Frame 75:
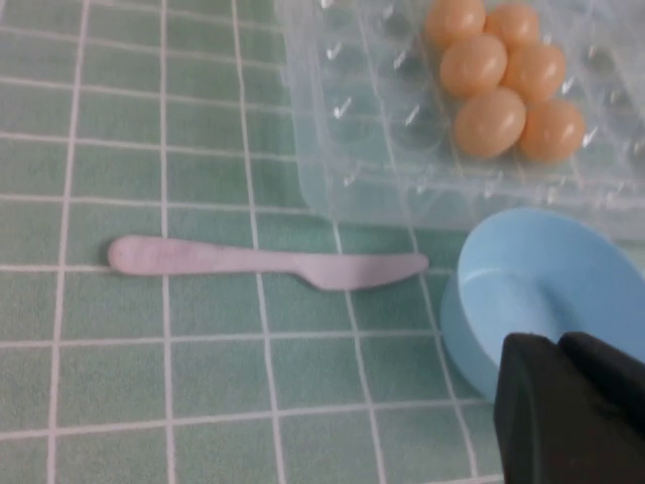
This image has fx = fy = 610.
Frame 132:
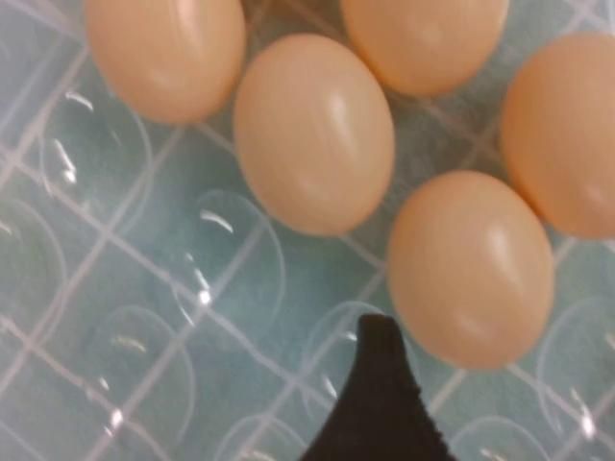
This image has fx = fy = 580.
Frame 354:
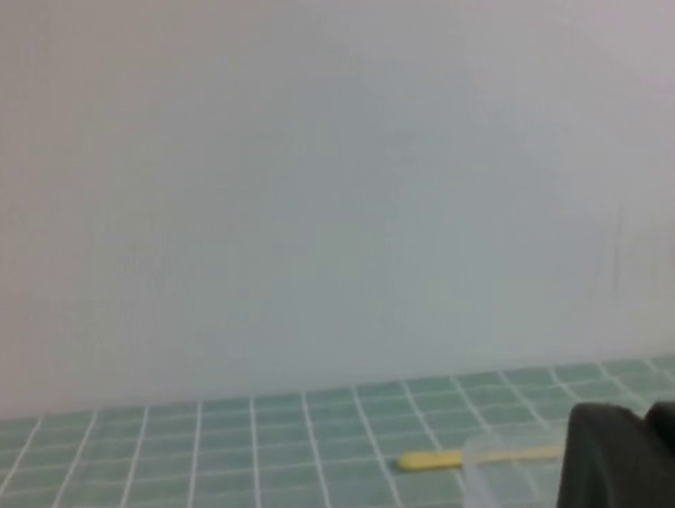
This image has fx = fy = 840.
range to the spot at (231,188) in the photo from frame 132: 20 cm
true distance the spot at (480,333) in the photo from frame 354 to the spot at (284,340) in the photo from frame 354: 18 cm
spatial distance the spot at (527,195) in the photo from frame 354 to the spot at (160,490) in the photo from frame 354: 41 cm
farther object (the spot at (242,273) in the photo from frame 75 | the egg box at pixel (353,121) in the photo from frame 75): the egg box at pixel (353,121) in the photo from frame 75
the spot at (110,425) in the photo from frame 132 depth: 21 cm
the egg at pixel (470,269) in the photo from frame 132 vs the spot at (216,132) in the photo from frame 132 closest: the egg at pixel (470,269) in the photo from frame 132
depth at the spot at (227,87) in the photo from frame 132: 17 cm
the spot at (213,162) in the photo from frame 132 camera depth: 20 cm
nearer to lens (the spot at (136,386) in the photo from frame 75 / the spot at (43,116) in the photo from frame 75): the spot at (136,386) in the photo from frame 75
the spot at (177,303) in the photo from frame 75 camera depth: 30 cm
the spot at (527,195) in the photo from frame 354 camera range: 77 cm
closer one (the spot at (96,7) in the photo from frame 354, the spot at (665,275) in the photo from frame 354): the spot at (96,7) in the photo from frame 354
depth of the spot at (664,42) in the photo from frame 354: 75 cm
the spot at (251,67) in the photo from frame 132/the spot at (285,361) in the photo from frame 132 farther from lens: the spot at (285,361) in the photo from frame 132
